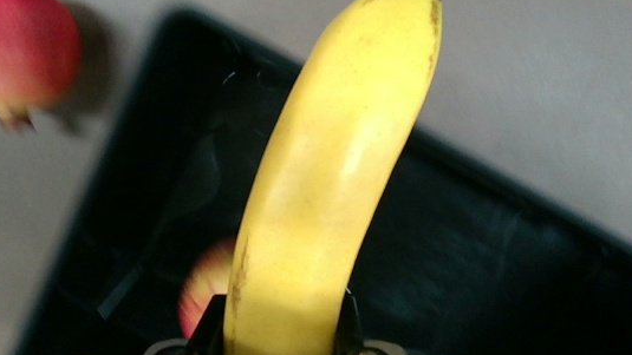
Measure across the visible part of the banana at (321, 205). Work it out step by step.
True span ≈ 3.3 cm
Opposite edges: (252, 184), (370, 221)
Span in pixels = √((370 - 252)² + (221 - 184)²) = 124 px
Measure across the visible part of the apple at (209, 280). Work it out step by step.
True span ≈ 6.2 cm
Opposite edges: (182, 329), (233, 238)
Span in pixels = √((233 - 182)² + (329 - 238)²) = 104 px
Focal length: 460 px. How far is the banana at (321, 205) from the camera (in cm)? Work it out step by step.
Distance from the camera = focal length · true span / span in pixels = 460 · 3.3 / 124 = 12.2 cm
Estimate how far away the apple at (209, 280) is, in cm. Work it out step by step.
Distance from the camera = focal length · true span / span in pixels = 460 · 6.2 / 104 = 27.4 cm
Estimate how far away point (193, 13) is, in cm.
20.4
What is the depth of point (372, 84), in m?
0.113
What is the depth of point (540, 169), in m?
0.306
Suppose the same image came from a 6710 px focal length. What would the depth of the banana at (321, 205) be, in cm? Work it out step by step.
Distance from the camera = focal length · true span / span in pixels = 6710 · 3.3 / 124 = 178.6 cm
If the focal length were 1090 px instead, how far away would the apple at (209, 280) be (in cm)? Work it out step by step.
Distance from the camera = focal length · true span / span in pixels = 1090 · 6.2 / 104 = 65.0 cm
